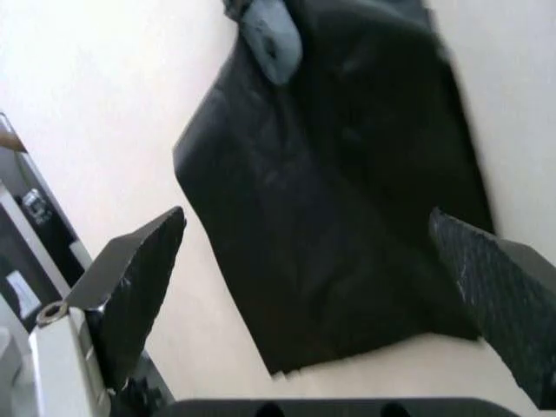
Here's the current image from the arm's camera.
[INFO] the spot at pixel [479, 84] depth value (cm): 27.2
[INFO] the spot at pixel [367, 249] camera distance (cm): 33.8
[INFO] depth of the spot at pixel [359, 360] (cm): 46.0
